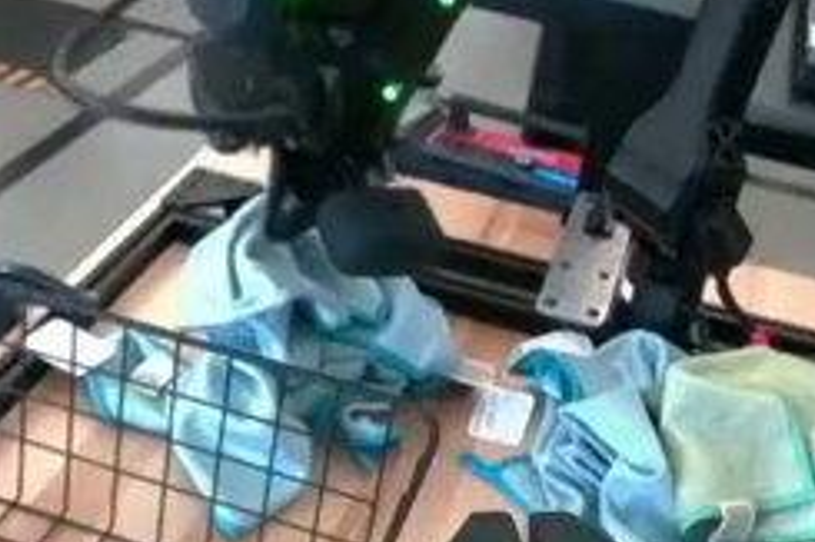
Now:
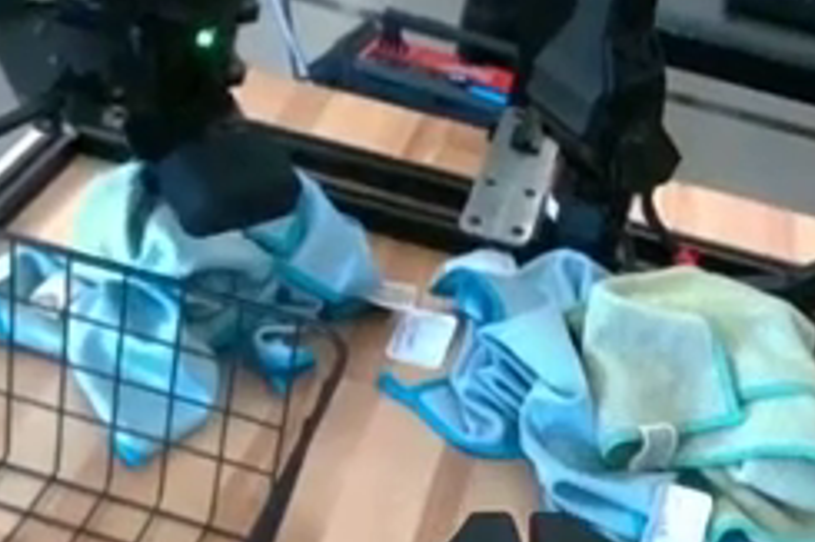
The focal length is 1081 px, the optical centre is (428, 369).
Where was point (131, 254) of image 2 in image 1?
[227, 331]
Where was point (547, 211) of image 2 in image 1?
[621, 293]
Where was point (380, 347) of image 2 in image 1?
[463, 425]
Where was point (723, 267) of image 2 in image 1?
[796, 347]
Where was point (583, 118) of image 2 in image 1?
[671, 199]
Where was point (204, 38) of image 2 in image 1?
moved
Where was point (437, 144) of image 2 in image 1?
[509, 228]
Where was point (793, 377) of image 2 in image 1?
out of view
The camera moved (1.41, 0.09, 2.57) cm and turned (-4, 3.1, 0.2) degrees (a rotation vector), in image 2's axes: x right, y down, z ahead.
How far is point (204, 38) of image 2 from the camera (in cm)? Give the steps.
Match in image 1: it moved, so can't triangulate
Estimated depth ≈ 47.9 cm
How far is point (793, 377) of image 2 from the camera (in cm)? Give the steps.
Match in image 1: out of view, so can't triangulate
Estimated depth ≈ 60.8 cm
